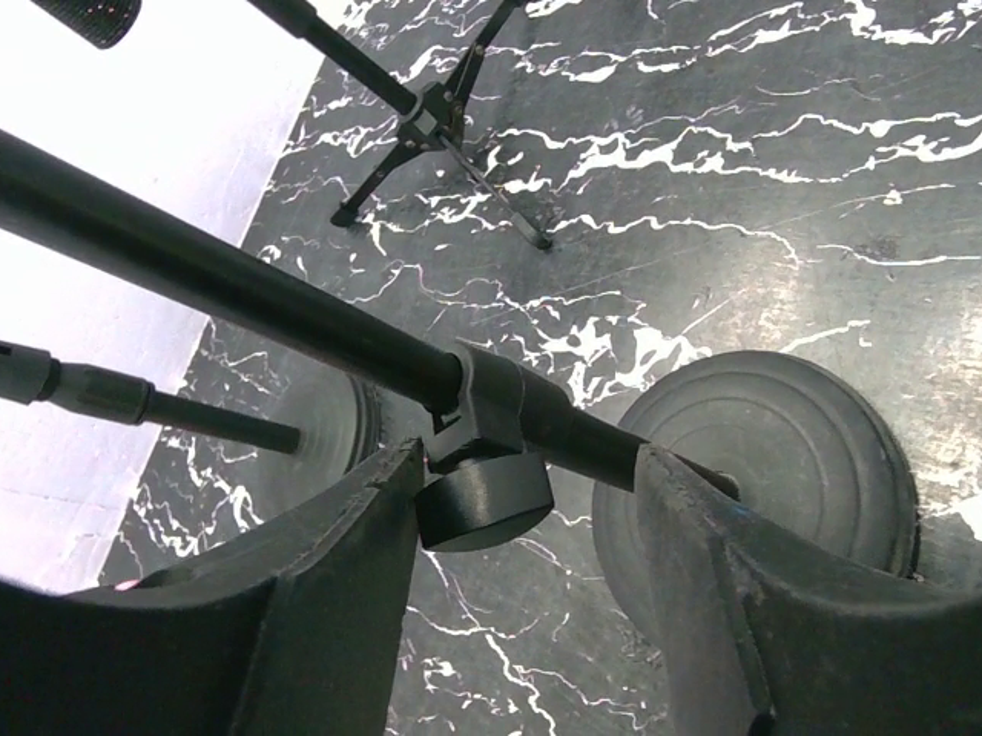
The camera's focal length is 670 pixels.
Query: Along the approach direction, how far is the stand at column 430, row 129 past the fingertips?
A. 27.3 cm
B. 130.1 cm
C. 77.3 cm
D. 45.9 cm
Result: A
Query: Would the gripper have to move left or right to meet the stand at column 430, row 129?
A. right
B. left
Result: B
